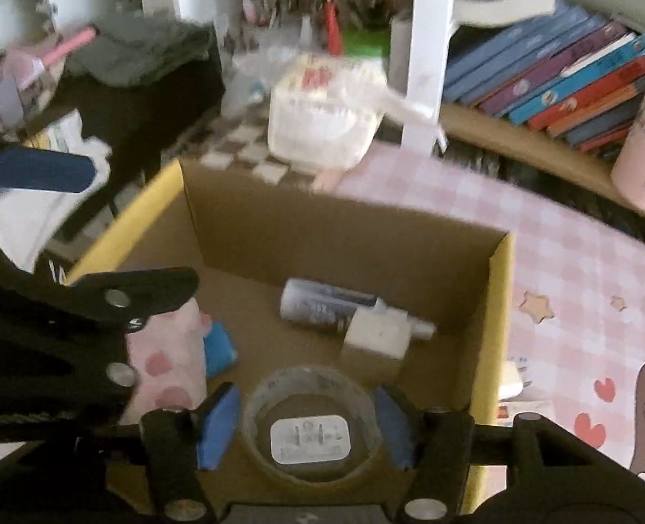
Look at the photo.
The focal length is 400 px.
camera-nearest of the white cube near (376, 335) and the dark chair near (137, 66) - the white cube
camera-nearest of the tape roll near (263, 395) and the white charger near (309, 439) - the white charger
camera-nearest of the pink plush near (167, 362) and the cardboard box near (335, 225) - the pink plush
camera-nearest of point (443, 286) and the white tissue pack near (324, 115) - point (443, 286)
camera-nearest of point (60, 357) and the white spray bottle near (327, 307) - point (60, 357)
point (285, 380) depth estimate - 10.3 in
